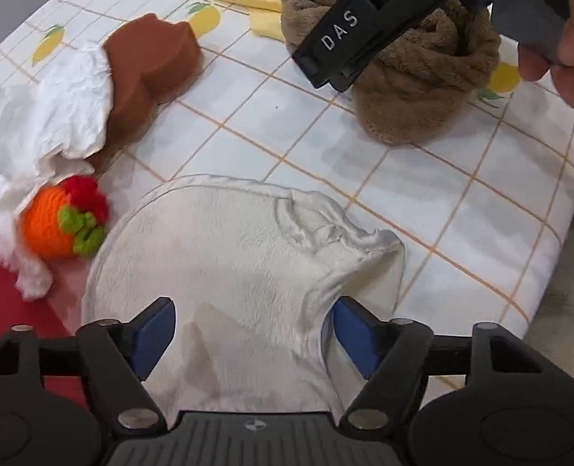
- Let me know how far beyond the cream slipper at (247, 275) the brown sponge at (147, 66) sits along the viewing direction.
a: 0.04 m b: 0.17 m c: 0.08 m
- a: 0.04 m
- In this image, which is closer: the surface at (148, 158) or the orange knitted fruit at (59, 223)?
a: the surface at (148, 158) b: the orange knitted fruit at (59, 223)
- b: the orange knitted fruit at (59, 223)
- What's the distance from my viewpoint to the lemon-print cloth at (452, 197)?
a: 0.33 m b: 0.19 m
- b: 0.19 m
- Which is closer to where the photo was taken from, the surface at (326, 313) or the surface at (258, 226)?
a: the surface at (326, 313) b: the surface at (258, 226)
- a: the surface at (326, 313)
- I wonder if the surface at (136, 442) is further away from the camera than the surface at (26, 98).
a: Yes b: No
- b: No
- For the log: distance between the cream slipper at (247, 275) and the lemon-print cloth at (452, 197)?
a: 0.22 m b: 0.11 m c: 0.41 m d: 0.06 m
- b: 0.11 m
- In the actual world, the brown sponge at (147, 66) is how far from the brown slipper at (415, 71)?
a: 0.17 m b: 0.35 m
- a: 0.17 m
